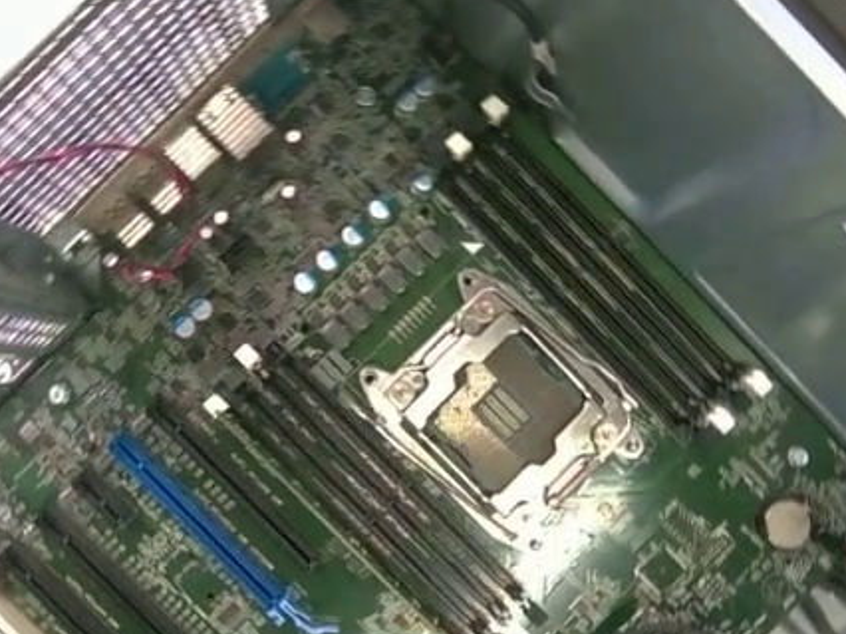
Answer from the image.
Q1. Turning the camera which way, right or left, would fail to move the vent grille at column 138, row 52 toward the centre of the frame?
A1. Right

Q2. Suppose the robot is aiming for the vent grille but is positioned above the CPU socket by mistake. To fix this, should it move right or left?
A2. Left

